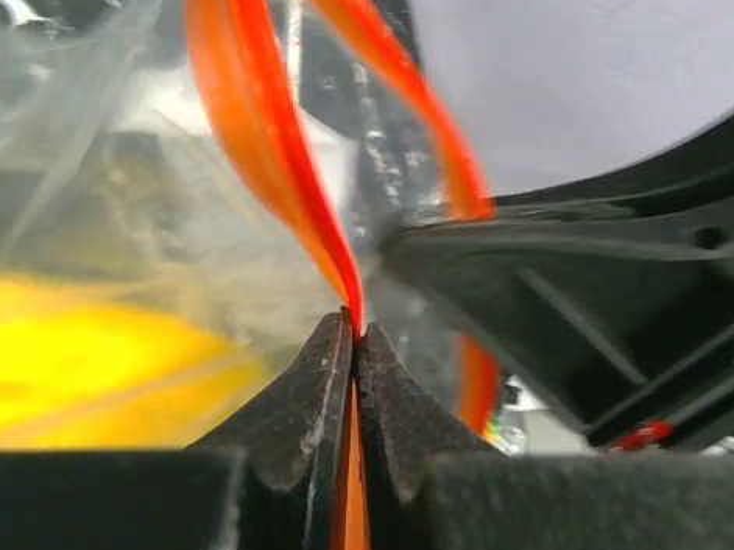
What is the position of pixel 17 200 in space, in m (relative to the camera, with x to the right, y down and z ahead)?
(-0.172, -0.037, 0.327)

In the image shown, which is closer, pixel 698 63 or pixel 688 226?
pixel 688 226

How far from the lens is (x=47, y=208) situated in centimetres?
33.9

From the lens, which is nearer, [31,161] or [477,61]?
[31,161]

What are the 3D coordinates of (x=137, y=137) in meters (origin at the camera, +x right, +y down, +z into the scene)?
(-0.133, -0.080, 0.385)

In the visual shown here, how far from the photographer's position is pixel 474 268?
0.565ft

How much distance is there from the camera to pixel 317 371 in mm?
108

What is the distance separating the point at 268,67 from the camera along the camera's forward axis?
0.499ft

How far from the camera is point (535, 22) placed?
63.5cm

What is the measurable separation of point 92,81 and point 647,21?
47.6 centimetres

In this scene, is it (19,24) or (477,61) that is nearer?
(19,24)

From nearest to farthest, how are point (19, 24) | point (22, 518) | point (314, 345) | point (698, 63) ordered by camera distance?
point (22, 518) → point (314, 345) → point (19, 24) → point (698, 63)

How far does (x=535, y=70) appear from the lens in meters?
0.66

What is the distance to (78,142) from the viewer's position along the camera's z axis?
354 millimetres

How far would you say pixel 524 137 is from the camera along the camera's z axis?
711 mm

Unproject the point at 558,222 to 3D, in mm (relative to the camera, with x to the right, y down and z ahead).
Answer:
(50, -14, 175)

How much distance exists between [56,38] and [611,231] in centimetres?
29.8

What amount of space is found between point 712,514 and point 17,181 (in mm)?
354

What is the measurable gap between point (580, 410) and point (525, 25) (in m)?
0.54

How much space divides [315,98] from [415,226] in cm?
37.9

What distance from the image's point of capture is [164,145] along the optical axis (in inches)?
15.75

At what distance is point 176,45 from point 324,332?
33.2 cm

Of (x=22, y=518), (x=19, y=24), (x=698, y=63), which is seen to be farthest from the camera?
(x=698, y=63)
